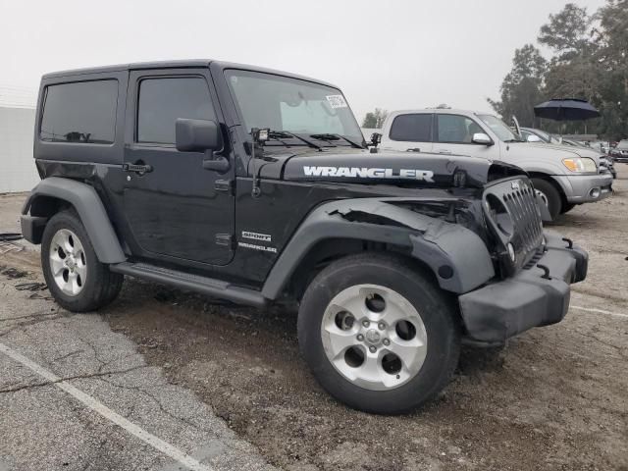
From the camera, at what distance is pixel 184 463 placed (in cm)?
248

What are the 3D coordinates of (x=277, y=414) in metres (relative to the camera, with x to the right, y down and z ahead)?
(-0.19, 0.95, 2.91)

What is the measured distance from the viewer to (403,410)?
2.83 m

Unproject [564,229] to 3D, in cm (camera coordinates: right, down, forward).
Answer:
(404, -10, 887)

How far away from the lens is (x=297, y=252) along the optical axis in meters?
3.04

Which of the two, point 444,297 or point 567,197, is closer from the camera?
point 444,297

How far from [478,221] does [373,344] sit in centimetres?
83

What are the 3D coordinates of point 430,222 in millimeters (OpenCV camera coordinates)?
(585, -67, 2768)

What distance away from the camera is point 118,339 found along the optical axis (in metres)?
3.98

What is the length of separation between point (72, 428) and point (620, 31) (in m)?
52.3

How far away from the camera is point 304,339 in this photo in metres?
3.02

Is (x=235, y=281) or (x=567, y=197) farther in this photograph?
(x=567, y=197)

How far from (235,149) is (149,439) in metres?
1.72

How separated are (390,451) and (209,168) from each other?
78.3 inches

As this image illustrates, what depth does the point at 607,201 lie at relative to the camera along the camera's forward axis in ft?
40.9

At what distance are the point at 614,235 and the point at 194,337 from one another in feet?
22.5

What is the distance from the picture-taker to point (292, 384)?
3.26m

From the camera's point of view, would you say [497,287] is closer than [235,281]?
Yes

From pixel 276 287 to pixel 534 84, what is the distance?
83242 mm

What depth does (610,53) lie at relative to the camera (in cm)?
4706

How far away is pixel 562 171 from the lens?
8.66m

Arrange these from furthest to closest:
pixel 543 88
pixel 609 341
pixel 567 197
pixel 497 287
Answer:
pixel 543 88, pixel 567 197, pixel 609 341, pixel 497 287

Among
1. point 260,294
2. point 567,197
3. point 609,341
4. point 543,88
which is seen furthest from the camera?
point 543,88
